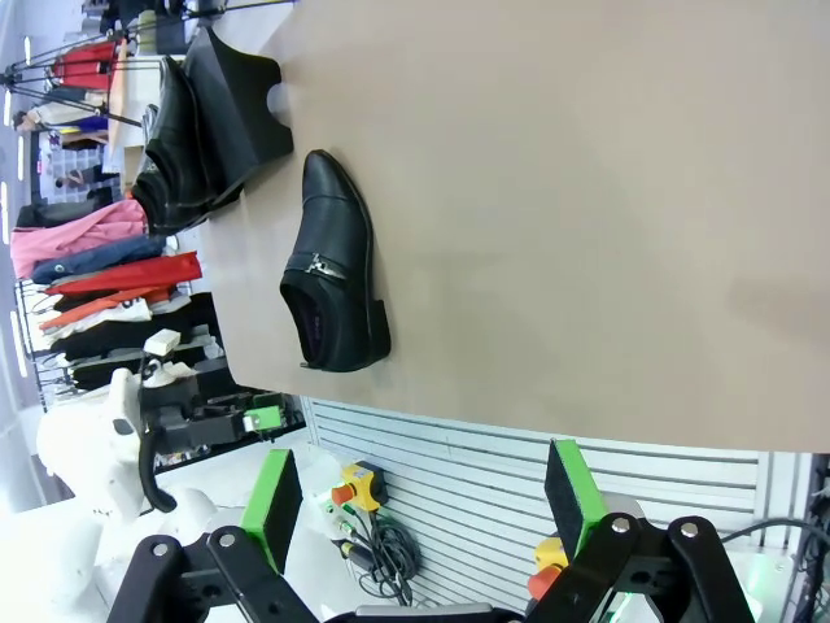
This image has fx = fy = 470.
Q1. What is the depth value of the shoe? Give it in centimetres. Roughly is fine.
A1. 51 cm

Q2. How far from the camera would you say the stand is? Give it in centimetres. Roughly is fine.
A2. 59 cm

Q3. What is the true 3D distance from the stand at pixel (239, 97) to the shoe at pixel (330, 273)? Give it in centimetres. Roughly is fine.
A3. 31 cm

